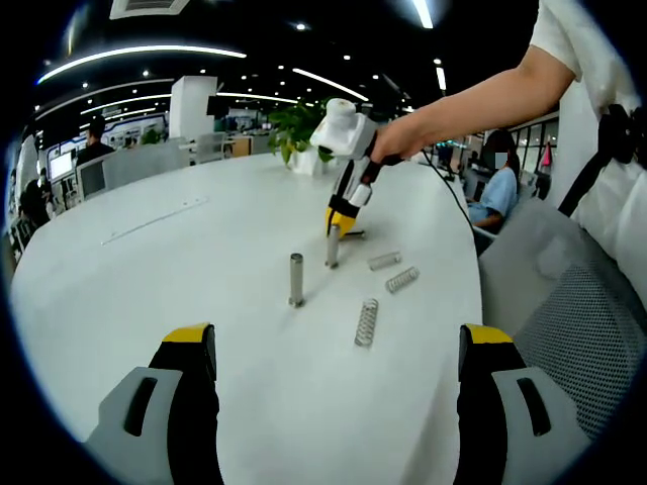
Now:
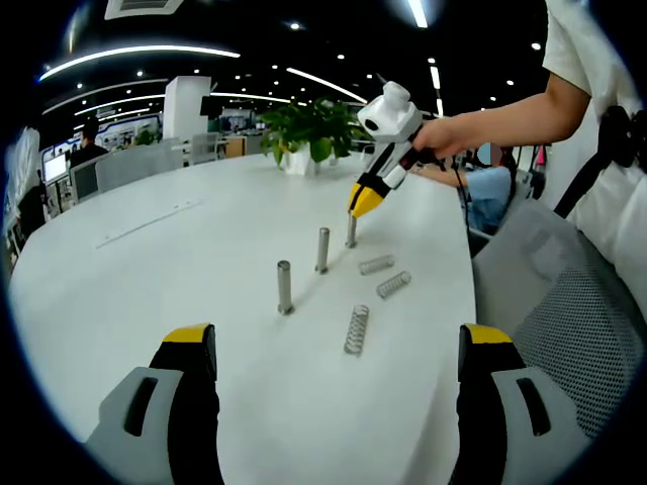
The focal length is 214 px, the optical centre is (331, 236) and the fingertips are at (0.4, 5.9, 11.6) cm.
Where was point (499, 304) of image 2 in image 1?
[504, 302]
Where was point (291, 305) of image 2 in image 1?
[302, 298]
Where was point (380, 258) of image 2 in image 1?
[388, 254]
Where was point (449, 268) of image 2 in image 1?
[455, 265]
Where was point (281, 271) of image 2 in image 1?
[294, 263]
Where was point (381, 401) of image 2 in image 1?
[390, 394]
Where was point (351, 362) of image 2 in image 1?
[360, 355]
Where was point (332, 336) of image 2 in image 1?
[342, 329]
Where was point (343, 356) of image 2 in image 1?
[353, 348]
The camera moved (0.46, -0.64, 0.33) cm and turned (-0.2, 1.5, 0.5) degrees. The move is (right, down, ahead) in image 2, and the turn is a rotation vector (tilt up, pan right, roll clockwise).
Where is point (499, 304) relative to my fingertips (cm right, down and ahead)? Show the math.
Match in image 1: (504, 302)
Lens distortion: too large to triangulate
Depth by eye ≈ 20.8 cm
Right of the camera ≈ 22.3 cm
Down from the camera ≈ 9.1 cm
From the fingertips = (right, down, depth) − fingertips = (22.3, 9.1, 20.8) − (0.4, 5.9, 11.6) = (21.9, 3.2, 9.2) cm
Would the fingertips close on that exact spot? no
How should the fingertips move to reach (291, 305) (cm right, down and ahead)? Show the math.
Match in image 1: (302, 298)
Lens distortion: small
Without the rotation = (302, 298) rotated by (0.2, -1.5, -0.5) degrees = (297, 298)
Disparity in y = 298 − 305 = -7 px, too small to triangulate
Depth by eye ≈ 20.3 cm
Right of the camera ≈ -4.0 cm
Down from the camera ≈ 6.9 cm
From the fingertips = (right, down, depth) − fingertips = (-4.0, 6.9, 20.3) − (0.4, 5.9, 11.6) = (-4.4, 1.0, 8.7) cm
Would the fingertips close on that exact spot? no
